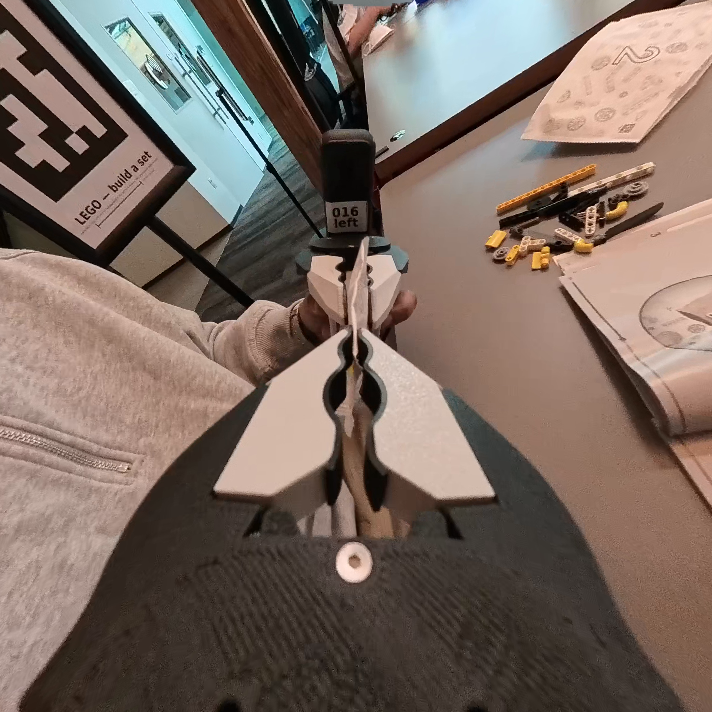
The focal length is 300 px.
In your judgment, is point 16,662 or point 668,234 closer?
point 16,662

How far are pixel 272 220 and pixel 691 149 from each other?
11.140ft

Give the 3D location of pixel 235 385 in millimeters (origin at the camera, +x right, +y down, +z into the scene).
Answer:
(-123, 30, 304)

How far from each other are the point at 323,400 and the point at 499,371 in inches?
9.12

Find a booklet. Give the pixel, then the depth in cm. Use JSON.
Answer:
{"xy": [655, 327], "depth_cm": 21.1}

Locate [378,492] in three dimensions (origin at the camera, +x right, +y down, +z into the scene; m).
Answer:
(0.006, 0.035, 0.076)

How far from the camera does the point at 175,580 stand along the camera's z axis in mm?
48

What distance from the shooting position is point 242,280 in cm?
269.7

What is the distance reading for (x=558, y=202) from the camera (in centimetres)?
32.9

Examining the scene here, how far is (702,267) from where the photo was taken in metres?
0.226

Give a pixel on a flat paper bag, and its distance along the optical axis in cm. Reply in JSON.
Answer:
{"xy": [624, 77], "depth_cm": 35.1}

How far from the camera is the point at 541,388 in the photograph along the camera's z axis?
24.8 centimetres

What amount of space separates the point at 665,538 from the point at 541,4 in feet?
3.119

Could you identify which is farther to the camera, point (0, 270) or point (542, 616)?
point (0, 270)

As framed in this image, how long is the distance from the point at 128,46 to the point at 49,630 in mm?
5188

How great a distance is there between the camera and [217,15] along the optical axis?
1.219 meters

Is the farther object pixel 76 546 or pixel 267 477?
pixel 76 546

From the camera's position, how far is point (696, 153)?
286 mm

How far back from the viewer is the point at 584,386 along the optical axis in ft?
0.760
